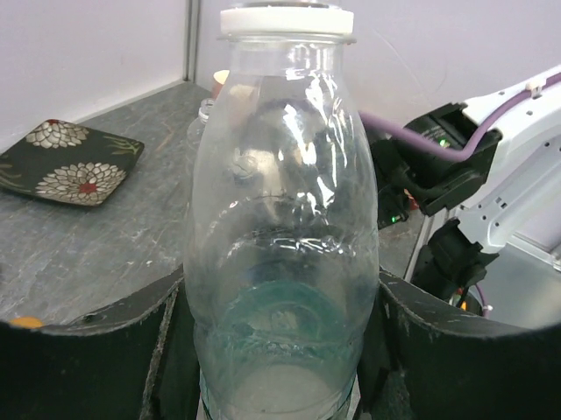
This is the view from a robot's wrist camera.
**Figure out the distance from the fingertips to the white cap located at x=248, y=19.**
Around 98 mm

